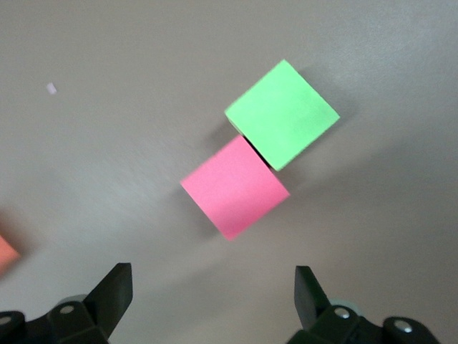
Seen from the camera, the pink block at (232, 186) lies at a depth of 21.3 cm.
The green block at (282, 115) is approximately 5.9 cm in width.
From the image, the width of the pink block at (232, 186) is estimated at 6.0 cm.
